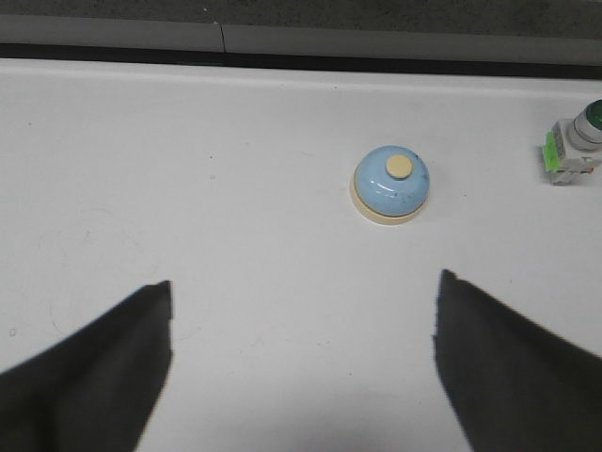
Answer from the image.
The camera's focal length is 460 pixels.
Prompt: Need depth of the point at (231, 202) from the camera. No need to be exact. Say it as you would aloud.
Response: Three hundred eighty-two millimetres.

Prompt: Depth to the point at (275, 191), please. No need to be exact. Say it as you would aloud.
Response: Three hundred eighty-seven millimetres.

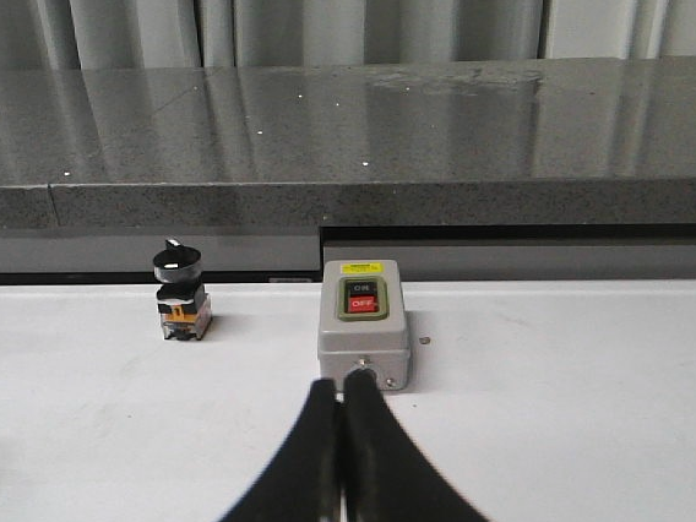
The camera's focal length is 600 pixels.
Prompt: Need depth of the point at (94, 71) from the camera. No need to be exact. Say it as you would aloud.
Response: One thousand millimetres.

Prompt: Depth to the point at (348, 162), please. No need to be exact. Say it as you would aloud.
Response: Five hundred forty millimetres.

